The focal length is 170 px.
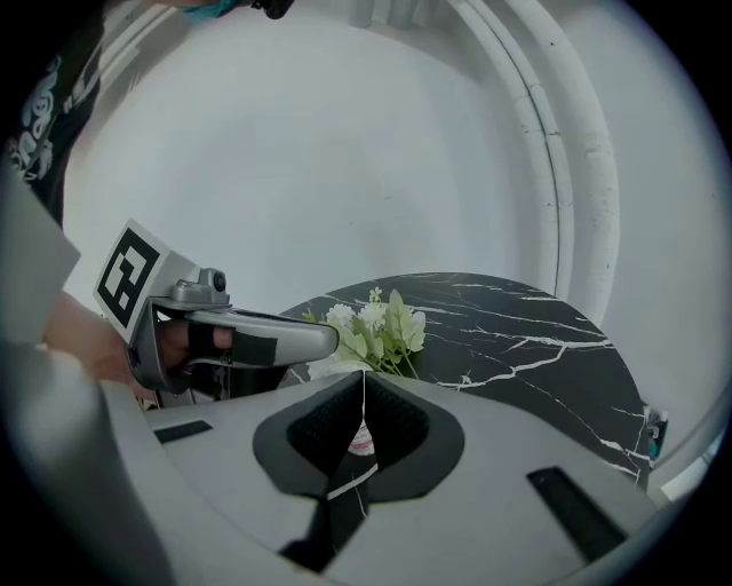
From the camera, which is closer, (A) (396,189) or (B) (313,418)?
(B) (313,418)

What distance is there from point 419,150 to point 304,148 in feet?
1.382

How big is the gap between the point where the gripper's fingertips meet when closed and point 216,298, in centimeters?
13.5

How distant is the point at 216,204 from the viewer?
0.530 metres

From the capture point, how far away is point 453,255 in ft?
2.124

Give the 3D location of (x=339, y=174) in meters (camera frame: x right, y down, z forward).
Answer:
(-0.096, -0.414, 0.545)

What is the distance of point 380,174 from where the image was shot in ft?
1.811

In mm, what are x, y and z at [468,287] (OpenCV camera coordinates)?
(249, -7, 386)

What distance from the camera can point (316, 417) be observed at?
0.206 ft

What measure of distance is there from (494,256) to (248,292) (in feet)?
3.524

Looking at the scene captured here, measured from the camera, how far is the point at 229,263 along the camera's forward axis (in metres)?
0.607

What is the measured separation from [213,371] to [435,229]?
709mm

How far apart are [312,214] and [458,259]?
59.1 centimetres

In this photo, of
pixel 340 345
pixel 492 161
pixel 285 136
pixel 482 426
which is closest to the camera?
pixel 482 426

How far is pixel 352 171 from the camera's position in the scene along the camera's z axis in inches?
21.40

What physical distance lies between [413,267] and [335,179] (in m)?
0.436

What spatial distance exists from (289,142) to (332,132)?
16.0cm

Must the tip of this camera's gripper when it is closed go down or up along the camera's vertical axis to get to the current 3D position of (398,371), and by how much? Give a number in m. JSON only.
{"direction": "down", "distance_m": 0.053}

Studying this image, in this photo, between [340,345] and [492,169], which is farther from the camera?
[492,169]

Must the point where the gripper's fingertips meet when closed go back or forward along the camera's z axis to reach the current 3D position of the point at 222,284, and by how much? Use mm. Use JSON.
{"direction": "forward", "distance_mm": 29}

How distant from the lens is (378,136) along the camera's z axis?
0.506m

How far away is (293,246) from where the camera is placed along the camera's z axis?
1.997 ft

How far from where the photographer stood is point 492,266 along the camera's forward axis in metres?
0.668

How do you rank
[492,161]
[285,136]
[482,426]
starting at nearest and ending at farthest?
[482,426] → [285,136] → [492,161]

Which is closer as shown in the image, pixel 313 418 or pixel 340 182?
pixel 313 418

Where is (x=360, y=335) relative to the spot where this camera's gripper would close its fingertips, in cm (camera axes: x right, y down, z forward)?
(0.0, 0.5, 10.9)

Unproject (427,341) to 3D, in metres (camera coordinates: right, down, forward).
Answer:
(0.095, 0.079, 0.253)
